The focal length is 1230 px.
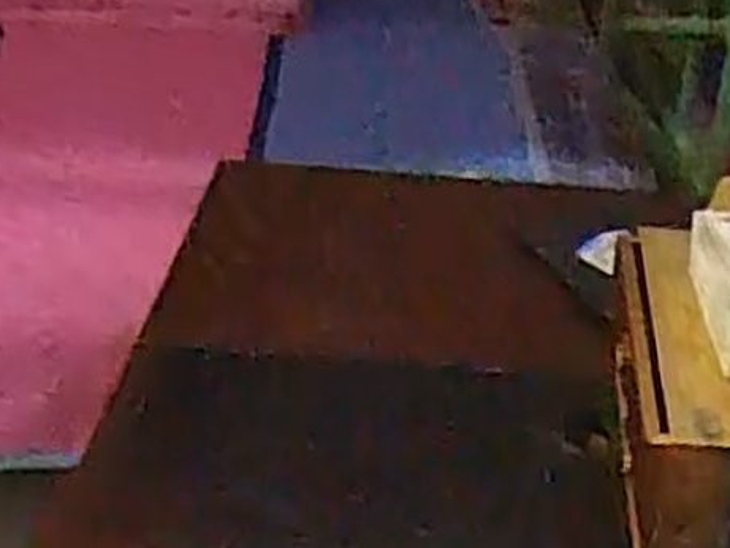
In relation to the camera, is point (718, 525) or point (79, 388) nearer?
point (718, 525)

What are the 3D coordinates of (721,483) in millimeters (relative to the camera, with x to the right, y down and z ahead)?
(250, 148, 855)

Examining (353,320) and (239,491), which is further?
(239,491)

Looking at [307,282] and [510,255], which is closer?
[510,255]

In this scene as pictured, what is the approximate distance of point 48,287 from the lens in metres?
1.880

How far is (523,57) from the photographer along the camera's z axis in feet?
9.199

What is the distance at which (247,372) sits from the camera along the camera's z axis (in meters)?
1.735

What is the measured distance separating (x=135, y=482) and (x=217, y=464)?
0.126 metres

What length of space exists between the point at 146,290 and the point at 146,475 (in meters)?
0.269

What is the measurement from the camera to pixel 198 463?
1799mm

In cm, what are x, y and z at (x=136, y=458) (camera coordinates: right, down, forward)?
(-32.3, 26.2, 181.4)

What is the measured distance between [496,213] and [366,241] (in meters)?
0.195

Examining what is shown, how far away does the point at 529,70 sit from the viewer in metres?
2.810

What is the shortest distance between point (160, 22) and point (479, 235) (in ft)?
4.635

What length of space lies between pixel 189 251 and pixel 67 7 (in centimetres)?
114.7

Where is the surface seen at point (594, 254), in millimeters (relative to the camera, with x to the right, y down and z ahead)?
(257, -22, 1366)

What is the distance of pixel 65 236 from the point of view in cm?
192.9

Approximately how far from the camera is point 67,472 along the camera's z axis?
1835 millimetres

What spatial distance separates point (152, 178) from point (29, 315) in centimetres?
30.8

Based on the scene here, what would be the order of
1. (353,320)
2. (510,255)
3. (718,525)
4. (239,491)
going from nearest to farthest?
(718,525), (510,255), (353,320), (239,491)

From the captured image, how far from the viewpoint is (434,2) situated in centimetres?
282.9

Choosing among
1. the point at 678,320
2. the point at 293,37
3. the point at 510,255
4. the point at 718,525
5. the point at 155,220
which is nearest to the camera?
the point at 718,525

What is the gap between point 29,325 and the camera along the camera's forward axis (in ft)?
6.045
